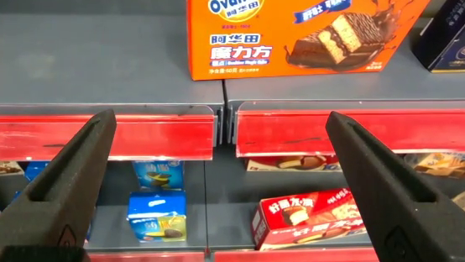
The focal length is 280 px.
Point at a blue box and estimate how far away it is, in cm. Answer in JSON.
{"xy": [156, 216], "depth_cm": 44.8}
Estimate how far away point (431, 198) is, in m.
0.079
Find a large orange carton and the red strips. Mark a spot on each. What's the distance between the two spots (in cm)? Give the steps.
Large orange carton: pixel (297, 27), depth ≈ 20.7 cm
Red strips: pixel (146, 136), depth ≈ 22.4 cm
Gap in the image plane ≈ 14.4 cm
Depth gap = 22.4 - 20.7 = 1.7 cm
Straight-line distance = sqrt(gap in the image plane^2 + depth gap^2) = sqrt(14.4^2 + 1.7^2) = 14.5 cm
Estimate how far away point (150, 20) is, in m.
0.299
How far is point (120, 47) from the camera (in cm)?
26.9
